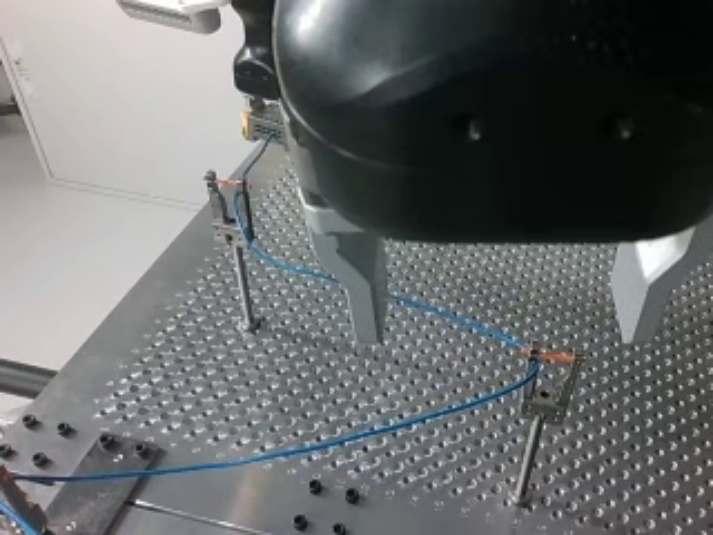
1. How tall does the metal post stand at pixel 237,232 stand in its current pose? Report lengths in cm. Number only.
15.8
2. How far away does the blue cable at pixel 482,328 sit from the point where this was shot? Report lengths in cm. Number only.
65.5
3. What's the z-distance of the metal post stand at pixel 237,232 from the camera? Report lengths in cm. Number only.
57.6
